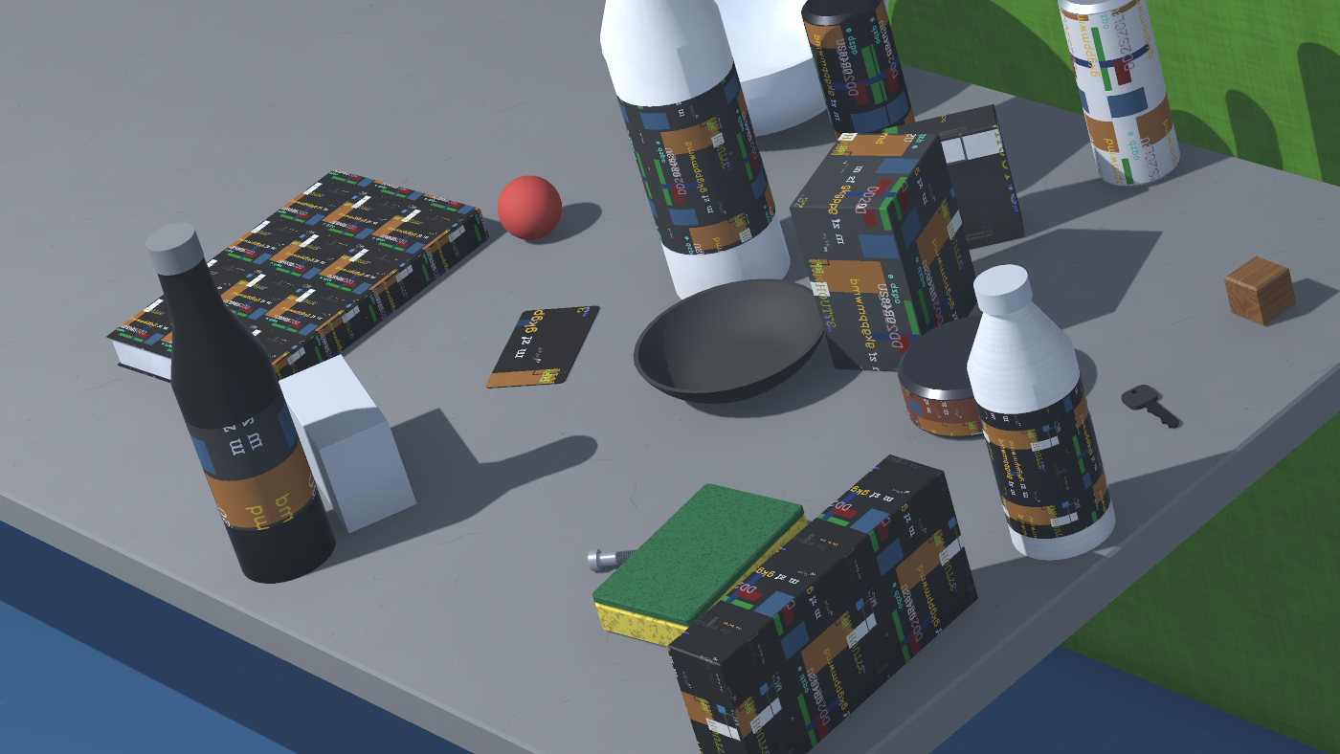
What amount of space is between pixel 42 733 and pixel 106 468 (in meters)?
0.919

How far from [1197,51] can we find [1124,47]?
18.9cm

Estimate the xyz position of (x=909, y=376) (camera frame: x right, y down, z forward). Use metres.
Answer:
(0.141, 0.000, 2.514)

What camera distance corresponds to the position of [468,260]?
283.4 cm

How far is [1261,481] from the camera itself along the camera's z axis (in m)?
3.024

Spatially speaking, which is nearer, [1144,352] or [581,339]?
[1144,352]

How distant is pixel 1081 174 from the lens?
2.725 m

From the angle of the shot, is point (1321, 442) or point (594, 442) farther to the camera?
point (1321, 442)

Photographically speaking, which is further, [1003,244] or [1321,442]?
[1321,442]

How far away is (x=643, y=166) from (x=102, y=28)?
753 mm

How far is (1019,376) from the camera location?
2322mm

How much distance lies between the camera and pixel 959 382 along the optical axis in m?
2.495

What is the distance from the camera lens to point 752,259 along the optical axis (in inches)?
105.87

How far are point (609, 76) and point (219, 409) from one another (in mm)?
593

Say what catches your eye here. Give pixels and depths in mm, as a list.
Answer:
- book (321,272): 2823 mm
- block (347,444): 2565 mm

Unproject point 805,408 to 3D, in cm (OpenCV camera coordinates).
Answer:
(8.2, 1.9, 258.0)

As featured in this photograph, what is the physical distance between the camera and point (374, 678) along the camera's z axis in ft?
8.093

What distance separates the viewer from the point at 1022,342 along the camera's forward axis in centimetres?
232.0
